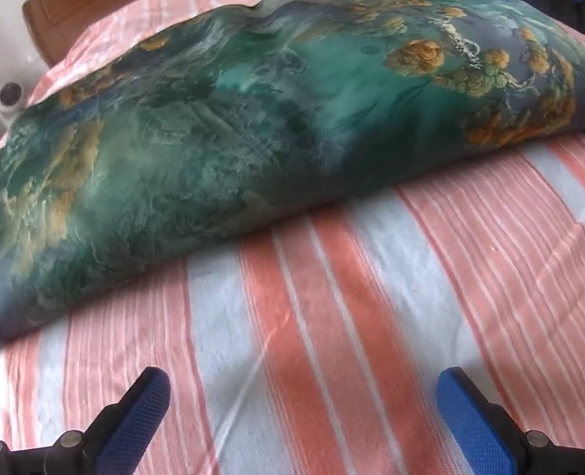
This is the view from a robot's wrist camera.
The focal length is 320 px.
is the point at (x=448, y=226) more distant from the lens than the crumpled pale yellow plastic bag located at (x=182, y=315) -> Not in this picture
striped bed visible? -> Yes
